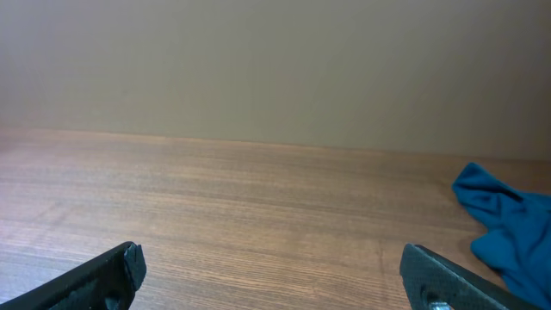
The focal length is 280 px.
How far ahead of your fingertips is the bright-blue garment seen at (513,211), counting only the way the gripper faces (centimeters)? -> Estimated 23.2 centimeters.
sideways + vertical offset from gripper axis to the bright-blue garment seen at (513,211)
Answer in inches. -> It's 12.5 inches to the right and 5.9 inches down.
